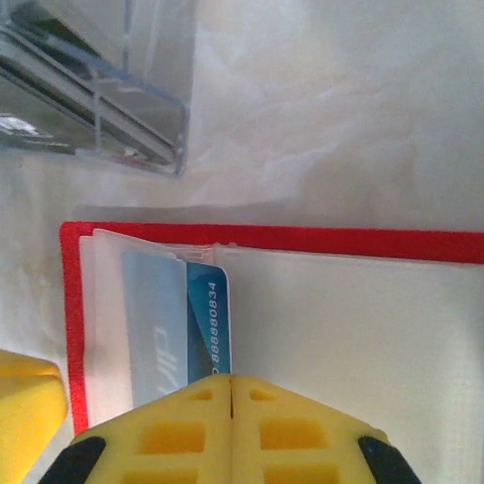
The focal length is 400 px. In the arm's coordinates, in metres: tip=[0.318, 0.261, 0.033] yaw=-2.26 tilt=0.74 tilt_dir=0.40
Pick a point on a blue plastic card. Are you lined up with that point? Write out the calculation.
Blue plastic card: pixel (210, 323)
Spot straight below the gripper: (260, 376)
Offset right in the image ~ -0.011 m
Offset up in the image ~ 0.015 m
Image right, in the arm's axes = (cos(yaw), sin(yaw)) = (cos(-2.26), sin(-2.26)) = (-0.636, -0.772)
Image up, in the arm's axes = (-sin(yaw), cos(yaw)) = (0.772, -0.636)
Move = offset right * image right + offset up * image up = -0.011 * (-0.636, -0.772) + 0.015 * (0.772, -0.636) = (0.019, -0.001) m
Target = tip + move = (0.318, 0.261) + (0.019, -0.001) = (0.337, 0.260) m
Length of the move = sqrt(0.019**2 + (-0.001)**2) = 0.019 m
Lined up (within 0.02 m)? 0.019 < 0.02, so yes
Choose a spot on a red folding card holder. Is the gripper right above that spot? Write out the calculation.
Red folding card holder: pixel (358, 242)
Spot straight below the gripper: (260, 376)
Offset right in the image ~ 0.022 m
Offset up in the image ~ 0.036 m
Image right, in the arm's axes = (cos(yaw), sin(yaw)) = (cos(-2.26), sin(-2.26)) = (-0.636, -0.772)
Image up, in the arm's axes = (-sin(yaw), cos(yaw)) = (0.772, -0.636)
Move = offset right * image right + offset up * image up = 0.022 * (-0.636, -0.772) + 0.036 * (0.772, -0.636) = (0.014, -0.040) m
Target = tip + move = (0.318, 0.261) + (0.014, -0.040) = (0.332, 0.221) m
Length of the move = sqrt(0.014**2 + (-0.040)**2) = 0.042 m
Lined up (within 0.02 m)? 0.042 >= 0.02, so no
